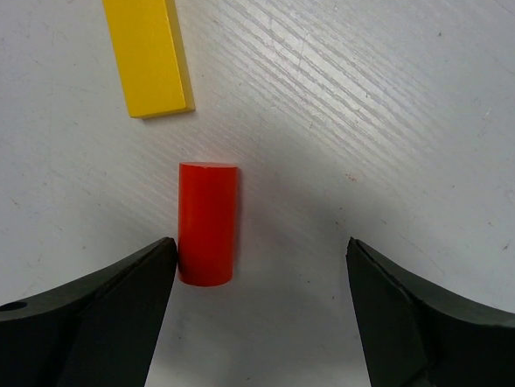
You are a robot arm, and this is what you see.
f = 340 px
Which of the gripper's sides, right or left, faces away from the yellow block at (144, 28) from the wrist camera's view?
right
If you crop this photo a little at a time from the bottom edge, which of the yellow block at (144, 28) or the red cylinder at (208, 190) gets cut off first?
the red cylinder
Gust hitting the yellow block at (144, 28) on its outward-facing side: would it move left or right in the photo?
right
